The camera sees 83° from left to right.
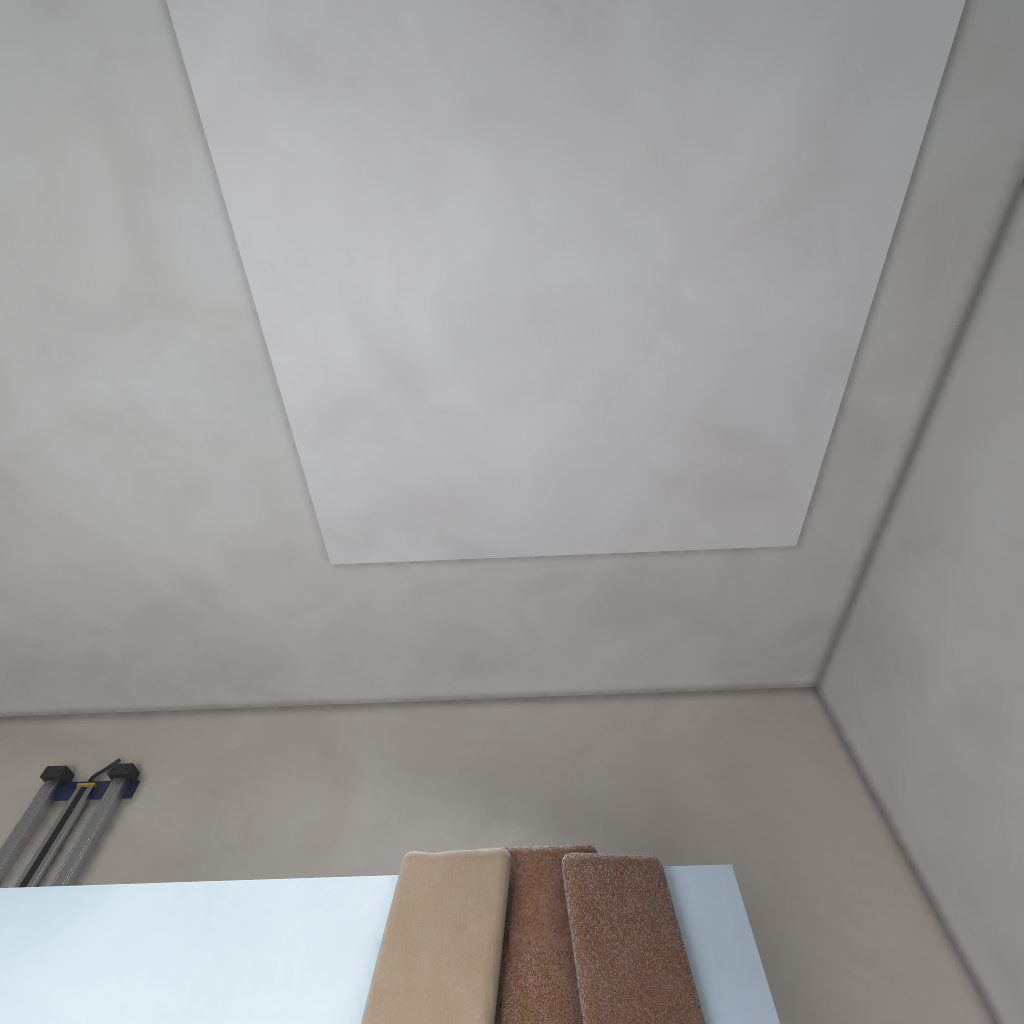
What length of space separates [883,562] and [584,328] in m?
1.158

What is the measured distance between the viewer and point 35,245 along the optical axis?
4.058 feet

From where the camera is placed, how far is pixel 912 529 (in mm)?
1567

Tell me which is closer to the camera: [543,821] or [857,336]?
[857,336]

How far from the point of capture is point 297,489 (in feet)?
5.260

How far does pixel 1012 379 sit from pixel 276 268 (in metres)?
1.610

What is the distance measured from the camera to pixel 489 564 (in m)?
1.769

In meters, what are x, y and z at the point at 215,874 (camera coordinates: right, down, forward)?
(-0.872, 1.066, 1.683)

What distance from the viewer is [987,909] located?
136.1 cm

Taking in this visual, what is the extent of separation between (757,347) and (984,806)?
1214 mm

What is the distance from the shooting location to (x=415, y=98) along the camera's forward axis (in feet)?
3.535

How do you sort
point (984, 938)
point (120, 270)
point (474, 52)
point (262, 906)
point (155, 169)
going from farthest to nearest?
point (984, 938) → point (120, 270) → point (155, 169) → point (474, 52) → point (262, 906)

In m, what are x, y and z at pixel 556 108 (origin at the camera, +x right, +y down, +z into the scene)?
(0.085, -0.768, 1.089)

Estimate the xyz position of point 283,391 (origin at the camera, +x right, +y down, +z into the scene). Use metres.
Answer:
(-0.563, -0.297, 1.409)

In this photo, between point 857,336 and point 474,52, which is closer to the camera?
point 474,52

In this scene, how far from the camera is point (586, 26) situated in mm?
1021

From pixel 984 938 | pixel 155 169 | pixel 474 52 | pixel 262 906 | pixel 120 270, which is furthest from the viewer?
pixel 984 938

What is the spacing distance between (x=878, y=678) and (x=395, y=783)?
5.112ft

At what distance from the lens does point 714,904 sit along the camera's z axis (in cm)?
94.1

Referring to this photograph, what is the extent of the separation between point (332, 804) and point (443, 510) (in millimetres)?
1043

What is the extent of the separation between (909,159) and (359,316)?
3.881 feet

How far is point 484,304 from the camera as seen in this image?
4.251 ft

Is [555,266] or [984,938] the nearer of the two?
[555,266]
